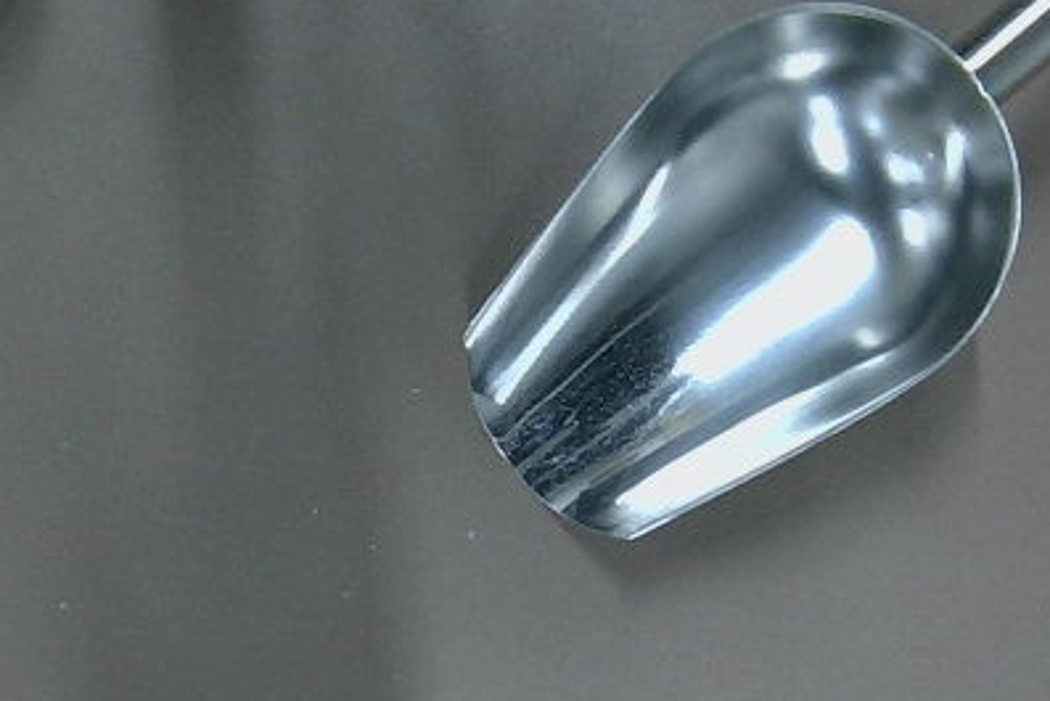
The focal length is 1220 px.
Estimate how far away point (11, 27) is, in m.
0.34
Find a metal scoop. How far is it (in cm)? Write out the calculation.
Pixel: (792, 236)
Edges: (725, 33), (992, 300)
Size in pixels = sqrt((992 - 725)^2 + (300 - 33)^2) = 378 px
Physical size: about 9.2 cm
Depth = focal length * physical size / size in pixels = 1220 * 9.2 / 378 = 29.7 cm
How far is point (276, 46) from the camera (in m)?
0.33
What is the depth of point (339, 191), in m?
0.34
